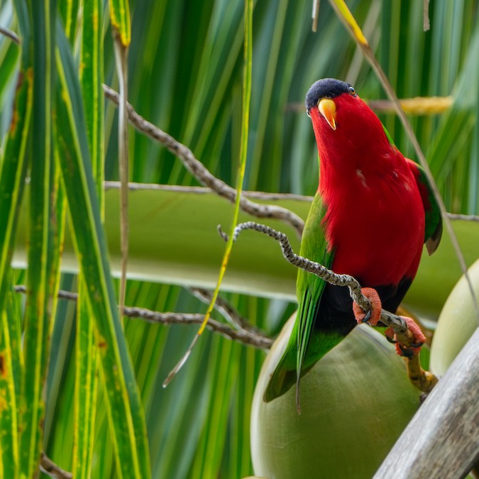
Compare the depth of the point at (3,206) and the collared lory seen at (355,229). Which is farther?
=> The collared lory seen at (355,229).
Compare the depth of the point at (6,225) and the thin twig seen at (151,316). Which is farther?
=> The thin twig seen at (151,316).
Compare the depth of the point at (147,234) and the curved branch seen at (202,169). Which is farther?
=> The point at (147,234).
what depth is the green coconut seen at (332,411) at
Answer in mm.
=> Roughly 974 mm.
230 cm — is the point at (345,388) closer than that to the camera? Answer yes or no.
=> Yes.
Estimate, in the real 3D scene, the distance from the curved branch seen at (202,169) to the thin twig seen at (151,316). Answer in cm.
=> Roughly 13.4 cm.
